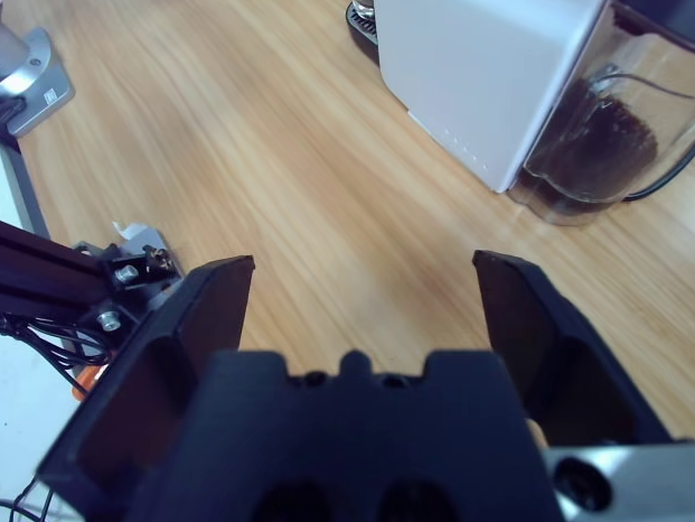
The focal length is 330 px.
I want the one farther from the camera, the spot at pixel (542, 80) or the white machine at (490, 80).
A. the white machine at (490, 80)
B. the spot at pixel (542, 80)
A
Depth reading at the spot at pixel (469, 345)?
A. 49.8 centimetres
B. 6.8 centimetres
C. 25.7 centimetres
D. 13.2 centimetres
C
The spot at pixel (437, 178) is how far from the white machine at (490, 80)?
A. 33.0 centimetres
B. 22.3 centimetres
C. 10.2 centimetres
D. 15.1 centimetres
C
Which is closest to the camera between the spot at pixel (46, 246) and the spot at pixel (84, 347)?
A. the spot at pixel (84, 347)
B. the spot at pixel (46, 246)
B
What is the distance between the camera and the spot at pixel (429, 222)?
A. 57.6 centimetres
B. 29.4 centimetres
B
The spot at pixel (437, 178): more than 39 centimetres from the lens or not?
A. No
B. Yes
A
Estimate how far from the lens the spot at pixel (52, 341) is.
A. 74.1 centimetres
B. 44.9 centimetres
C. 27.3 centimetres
C
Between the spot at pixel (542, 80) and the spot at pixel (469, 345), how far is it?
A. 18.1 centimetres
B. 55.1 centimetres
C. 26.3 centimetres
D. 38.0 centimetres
A
